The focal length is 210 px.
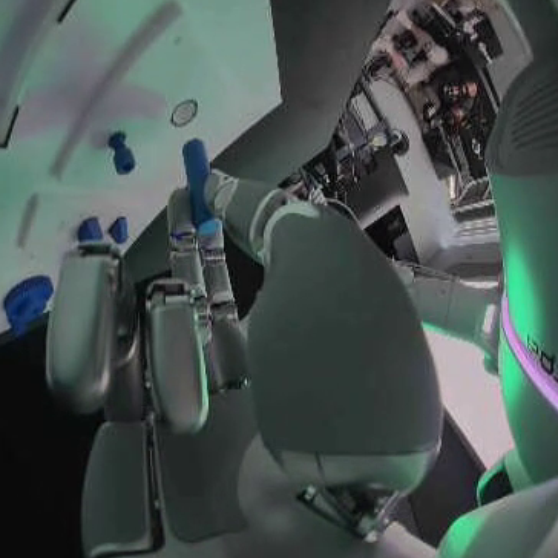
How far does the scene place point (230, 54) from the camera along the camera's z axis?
10.5 cm

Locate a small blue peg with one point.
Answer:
(198, 181)

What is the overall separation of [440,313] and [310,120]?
40.1 cm

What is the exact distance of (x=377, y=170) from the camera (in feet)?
4.52

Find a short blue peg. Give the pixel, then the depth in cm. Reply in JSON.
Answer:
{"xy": [123, 152], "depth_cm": 9.1}

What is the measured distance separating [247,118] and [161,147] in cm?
10.2

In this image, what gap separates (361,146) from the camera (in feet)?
4.39

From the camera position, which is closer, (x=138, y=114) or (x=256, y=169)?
(x=138, y=114)

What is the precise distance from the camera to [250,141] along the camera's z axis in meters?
0.25

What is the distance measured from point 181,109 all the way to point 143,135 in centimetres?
3.1

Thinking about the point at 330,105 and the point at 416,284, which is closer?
the point at 330,105

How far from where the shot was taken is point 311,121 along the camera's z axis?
0.33 m

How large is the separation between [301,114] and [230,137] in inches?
5.26

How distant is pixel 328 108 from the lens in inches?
12.32

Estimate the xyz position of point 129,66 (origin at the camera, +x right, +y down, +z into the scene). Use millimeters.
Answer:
(-72, -85, 63)

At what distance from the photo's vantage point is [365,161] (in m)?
1.39

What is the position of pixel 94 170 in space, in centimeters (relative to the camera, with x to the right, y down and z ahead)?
(-12.4, -5.8, 9.6)

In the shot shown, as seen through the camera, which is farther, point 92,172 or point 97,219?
point 97,219

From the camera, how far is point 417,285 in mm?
412
